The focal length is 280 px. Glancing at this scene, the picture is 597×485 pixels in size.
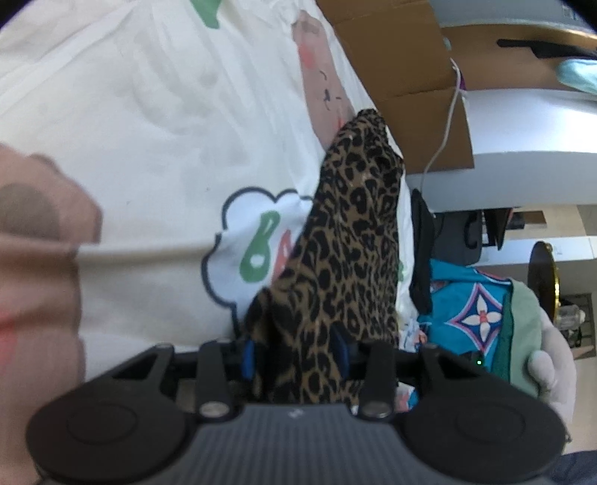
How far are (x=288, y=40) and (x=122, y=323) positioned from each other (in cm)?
26.3

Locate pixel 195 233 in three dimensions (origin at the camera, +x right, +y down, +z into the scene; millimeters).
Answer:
(-48, -16, 129)

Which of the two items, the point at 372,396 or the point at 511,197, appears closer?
the point at 372,396

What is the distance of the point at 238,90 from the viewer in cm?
15.4

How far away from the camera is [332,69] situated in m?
0.291

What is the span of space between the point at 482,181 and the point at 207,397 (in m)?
0.785

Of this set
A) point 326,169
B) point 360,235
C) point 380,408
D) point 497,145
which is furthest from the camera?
point 497,145

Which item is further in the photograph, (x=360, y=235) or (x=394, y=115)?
(x=394, y=115)

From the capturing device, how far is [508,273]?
1.675 metres

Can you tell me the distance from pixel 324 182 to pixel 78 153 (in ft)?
0.624

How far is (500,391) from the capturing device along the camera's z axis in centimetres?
5.6

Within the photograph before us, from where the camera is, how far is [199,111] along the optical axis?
130mm

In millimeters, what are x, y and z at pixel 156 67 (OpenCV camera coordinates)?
(-71, -102, 103)

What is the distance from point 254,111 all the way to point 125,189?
0.359 ft

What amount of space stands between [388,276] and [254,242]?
26.5 centimetres

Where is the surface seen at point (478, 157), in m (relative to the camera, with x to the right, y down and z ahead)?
(0.448, -0.265, 0.536)

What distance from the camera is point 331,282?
21.5 centimetres

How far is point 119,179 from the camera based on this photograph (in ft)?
0.313

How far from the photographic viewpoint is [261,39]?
16.7cm

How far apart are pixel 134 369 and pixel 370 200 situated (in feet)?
0.937

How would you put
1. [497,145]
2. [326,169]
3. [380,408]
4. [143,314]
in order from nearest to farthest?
1. [380,408]
2. [143,314]
3. [326,169]
4. [497,145]

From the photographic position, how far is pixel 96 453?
37 mm
